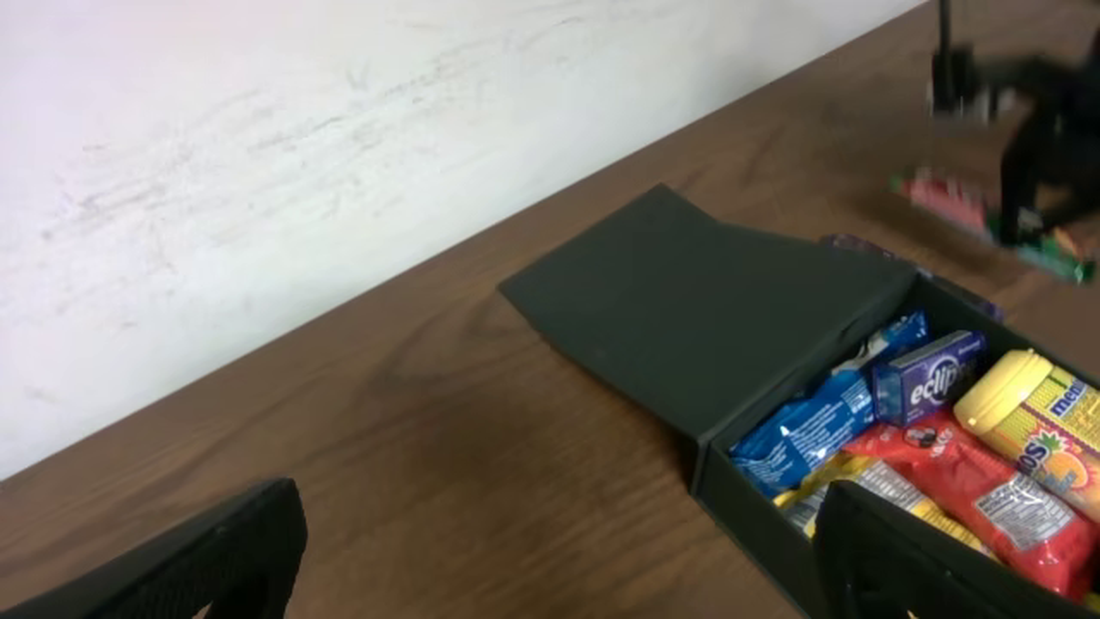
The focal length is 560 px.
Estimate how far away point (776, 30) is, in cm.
61.9
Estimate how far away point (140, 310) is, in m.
0.439
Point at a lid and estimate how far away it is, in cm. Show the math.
Pixel: (1009, 380)
Edge pixels: (965, 427), (1037, 354)
Size in the image = √((1037 - 965)² + (427 - 354)²) = 103 px
True size ≈ 5.7 cm
Depth = focal length × true size / size in the image = 560 × 5.7 / 103 = 31.0 cm
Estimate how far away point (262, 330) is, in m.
0.508
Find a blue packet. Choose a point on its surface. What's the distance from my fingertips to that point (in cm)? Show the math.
Where the fingertips would meet: at (548, 507), depth ≈ 9.5 cm
Blue packet: at (818, 422), depth ≈ 34.5 cm
Forward = object depth - fingertip depth = 34.5 - 9.5 = 25.0 cm
Right of the fingertips ≈ 16.6 cm
Down from the fingertips ≈ 3.6 cm
Straight-line distance = √(forward² + right² + down²) = √(25.0² + 16.6² + 3.6²) = 30.2 cm
